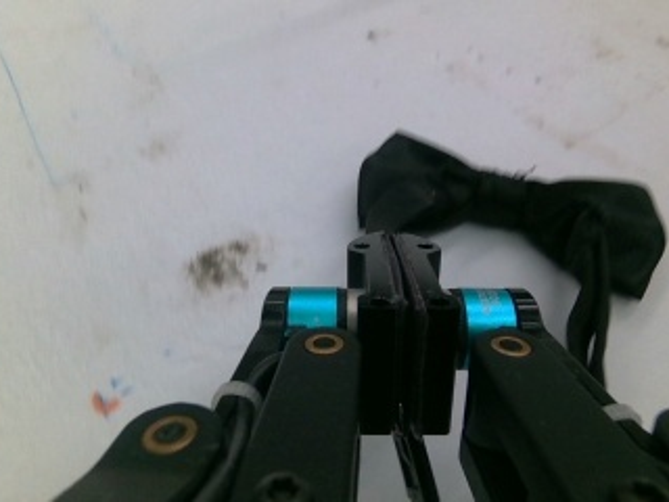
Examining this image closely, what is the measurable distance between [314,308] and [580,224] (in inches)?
3.67

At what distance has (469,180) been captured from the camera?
0.518 feet

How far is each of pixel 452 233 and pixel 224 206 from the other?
8.6cm

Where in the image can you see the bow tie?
(529, 210)

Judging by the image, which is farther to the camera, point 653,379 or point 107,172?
point 107,172

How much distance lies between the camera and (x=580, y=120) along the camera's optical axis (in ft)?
0.630

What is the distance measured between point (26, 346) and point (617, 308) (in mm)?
187

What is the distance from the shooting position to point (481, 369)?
0.069 m

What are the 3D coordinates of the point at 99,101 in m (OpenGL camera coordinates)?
(-0.114, 0.073, -0.222)

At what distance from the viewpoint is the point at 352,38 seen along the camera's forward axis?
242 millimetres

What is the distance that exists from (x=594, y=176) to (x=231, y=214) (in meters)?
0.140

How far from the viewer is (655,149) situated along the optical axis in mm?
179

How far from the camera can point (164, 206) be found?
0.583 ft

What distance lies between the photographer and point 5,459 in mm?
125

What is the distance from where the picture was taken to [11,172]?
0.639 feet

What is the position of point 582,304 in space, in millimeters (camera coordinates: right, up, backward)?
(73, -16, -131)

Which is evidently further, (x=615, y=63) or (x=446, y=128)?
(x=615, y=63)

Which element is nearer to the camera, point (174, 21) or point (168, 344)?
point (168, 344)
